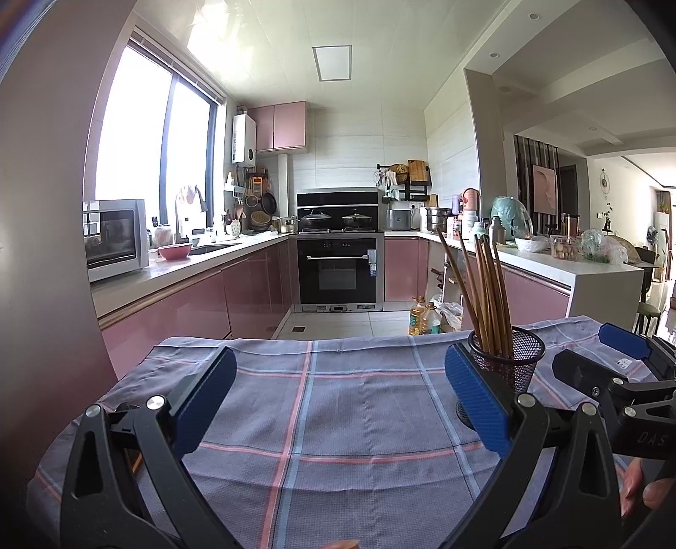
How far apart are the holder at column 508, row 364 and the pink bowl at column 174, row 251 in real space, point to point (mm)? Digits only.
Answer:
1206
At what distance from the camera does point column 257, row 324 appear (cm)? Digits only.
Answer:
158.1
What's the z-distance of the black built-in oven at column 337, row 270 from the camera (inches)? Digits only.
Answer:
99.4
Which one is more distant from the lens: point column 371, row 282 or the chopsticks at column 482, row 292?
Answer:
point column 371, row 282
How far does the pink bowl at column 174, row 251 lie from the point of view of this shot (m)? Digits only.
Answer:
0.985
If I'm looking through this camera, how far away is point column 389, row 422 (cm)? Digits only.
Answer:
25.4
